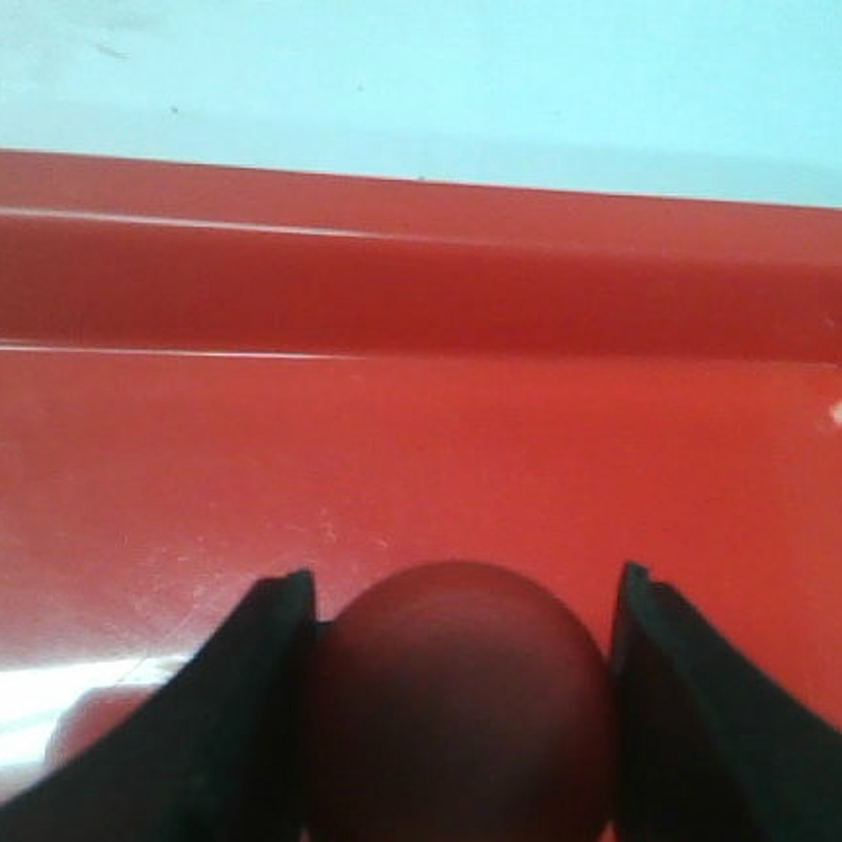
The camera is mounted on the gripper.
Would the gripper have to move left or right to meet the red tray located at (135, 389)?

left

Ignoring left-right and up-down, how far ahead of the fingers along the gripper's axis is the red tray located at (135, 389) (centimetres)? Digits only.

7.2

